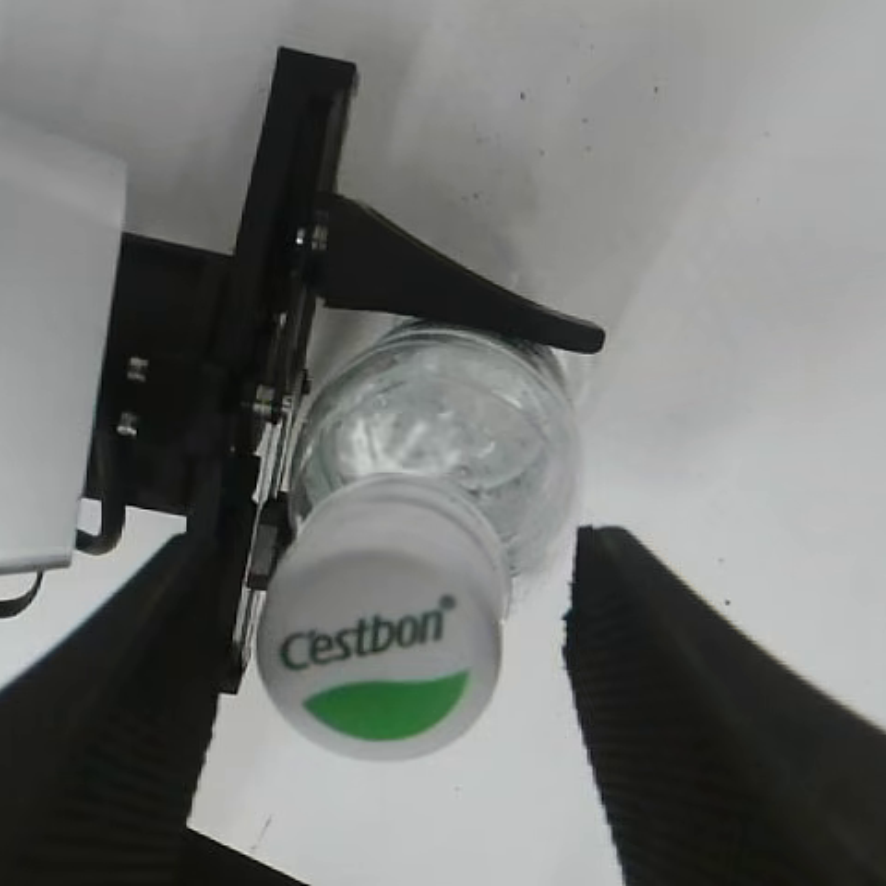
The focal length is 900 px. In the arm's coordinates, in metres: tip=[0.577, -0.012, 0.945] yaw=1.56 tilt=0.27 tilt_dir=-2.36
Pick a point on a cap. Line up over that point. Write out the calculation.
Cap: pixel (381, 634)
Spot straight below the gripper: (397, 599)
Offset right in the image: about -0.001 m
Offset up in the image: about -0.001 m
Image right, in the arm's axes = (cos(yaw), sin(yaw)) = (cos(1.56), sin(1.56)) = (0.011, 1.000)
Image up, in the arm's axes = (-sin(yaw), cos(yaw)) = (-1.000, 0.011)
Move = offset right * image right + offset up * image up = -0.001 * (0.011, 1.000) + (-0.001) * (-1.000, 0.011) = (0.001, -0.001) m
Target = tip + move = (0.577, -0.012) + (0.001, -0.001) = (0.578, -0.013) m
Distance to move = sqrt(0.001^2 + (-0.001)^2) = 0.001 m
Lined up already (within 0.02 m)? 0.001 < 0.02, so yes
